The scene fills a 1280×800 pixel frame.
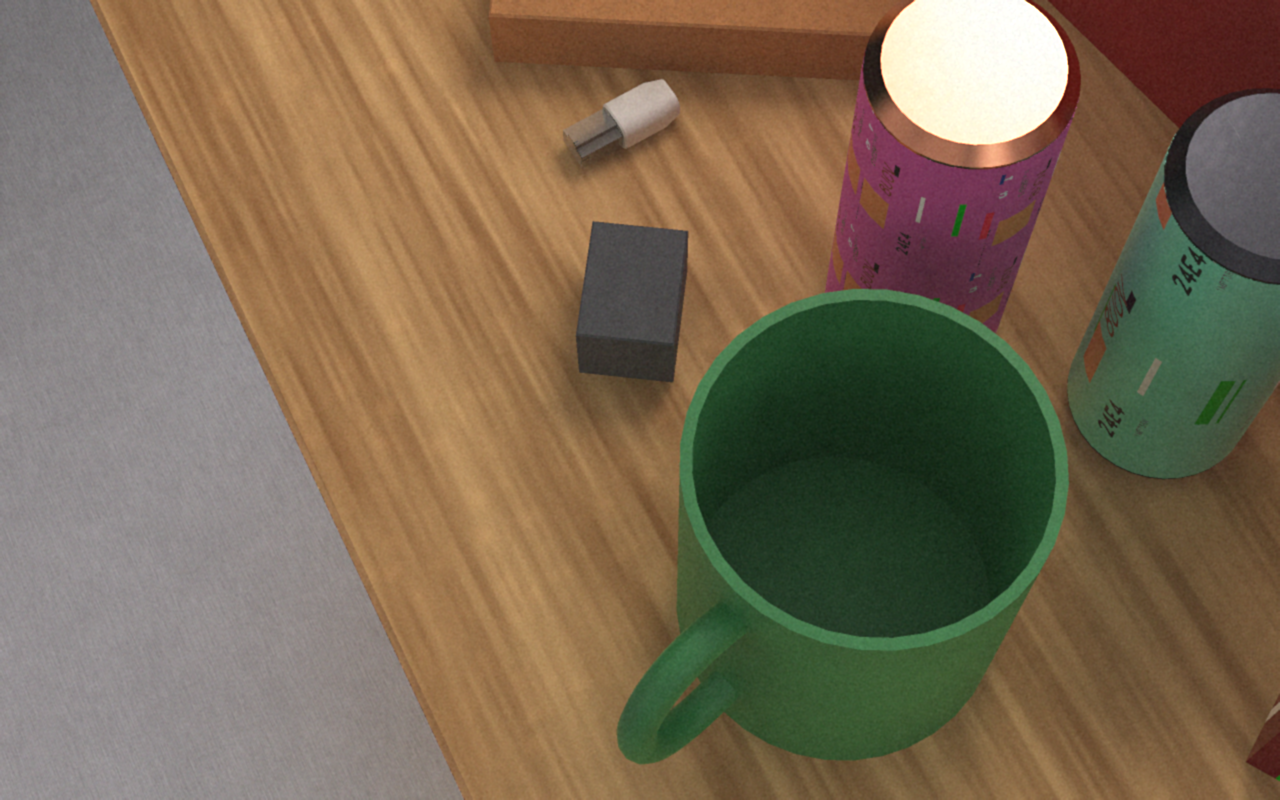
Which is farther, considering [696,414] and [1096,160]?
[1096,160]

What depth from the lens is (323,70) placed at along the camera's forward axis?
2.118ft

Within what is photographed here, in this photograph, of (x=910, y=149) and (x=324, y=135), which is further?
(x=324, y=135)

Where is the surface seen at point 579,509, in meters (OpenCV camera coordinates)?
(-0.018, 0.032, 0.585)

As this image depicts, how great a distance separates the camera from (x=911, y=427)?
1.820ft

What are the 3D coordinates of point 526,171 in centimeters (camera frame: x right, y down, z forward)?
(-3.5, -7.1, 63.0)

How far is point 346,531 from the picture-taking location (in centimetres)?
58.4

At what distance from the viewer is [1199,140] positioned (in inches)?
18.82

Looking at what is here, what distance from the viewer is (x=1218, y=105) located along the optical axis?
0.48m

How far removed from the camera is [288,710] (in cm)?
152.2

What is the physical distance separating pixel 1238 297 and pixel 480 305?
233 mm

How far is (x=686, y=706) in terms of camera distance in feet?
1.74

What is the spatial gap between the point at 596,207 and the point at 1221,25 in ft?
0.63

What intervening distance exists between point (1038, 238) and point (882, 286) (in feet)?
0.30

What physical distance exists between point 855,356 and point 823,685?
0.288 ft

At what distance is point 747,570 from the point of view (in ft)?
1.88
